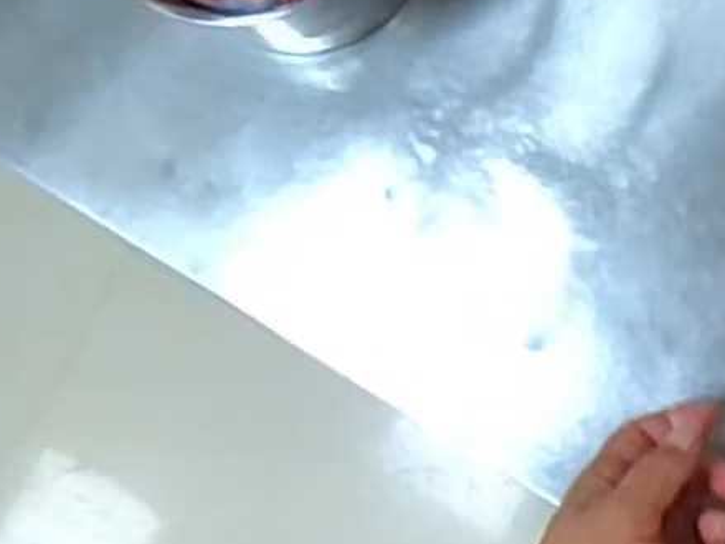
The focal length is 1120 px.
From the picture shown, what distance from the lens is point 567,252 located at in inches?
21.54

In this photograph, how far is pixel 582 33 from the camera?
556 mm

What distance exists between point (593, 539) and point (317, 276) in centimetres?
21.8

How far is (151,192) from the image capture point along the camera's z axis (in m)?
0.63

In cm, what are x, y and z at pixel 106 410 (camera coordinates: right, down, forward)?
(-32.6, 18.1, 156.9)

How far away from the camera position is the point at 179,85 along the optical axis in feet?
2.09

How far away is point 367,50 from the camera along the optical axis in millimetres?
605

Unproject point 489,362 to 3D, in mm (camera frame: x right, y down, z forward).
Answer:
(64, 45, 553)

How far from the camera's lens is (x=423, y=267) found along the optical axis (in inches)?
22.30

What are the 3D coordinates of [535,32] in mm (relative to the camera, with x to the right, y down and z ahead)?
(89, -123, 565)

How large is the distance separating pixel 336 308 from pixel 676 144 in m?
0.19

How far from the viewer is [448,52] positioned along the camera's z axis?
1.914ft

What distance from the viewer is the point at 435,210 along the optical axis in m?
0.57

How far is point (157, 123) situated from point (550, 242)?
22.9 cm

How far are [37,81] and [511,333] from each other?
1.007 feet

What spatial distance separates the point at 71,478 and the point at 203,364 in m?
0.22

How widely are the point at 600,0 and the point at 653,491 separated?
0.26m

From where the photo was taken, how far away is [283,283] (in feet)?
1.91
